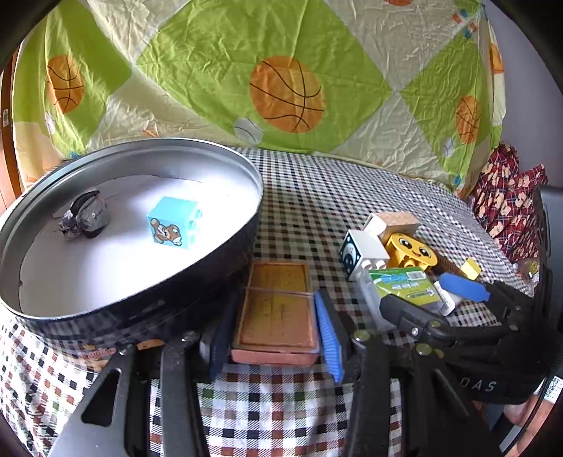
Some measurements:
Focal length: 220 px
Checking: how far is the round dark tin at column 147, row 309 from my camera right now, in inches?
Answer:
The depth is 3.0 inches.
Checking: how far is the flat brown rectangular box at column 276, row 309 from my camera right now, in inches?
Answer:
The depth is 4.3 inches.
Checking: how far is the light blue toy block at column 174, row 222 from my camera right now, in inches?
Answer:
The depth is 6.1 inches.
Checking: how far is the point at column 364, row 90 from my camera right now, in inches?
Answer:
The depth is 13.3 inches.
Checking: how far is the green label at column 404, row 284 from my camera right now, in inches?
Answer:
The depth is 6.2 inches.
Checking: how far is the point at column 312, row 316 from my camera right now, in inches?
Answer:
The depth is 4.1 inches.
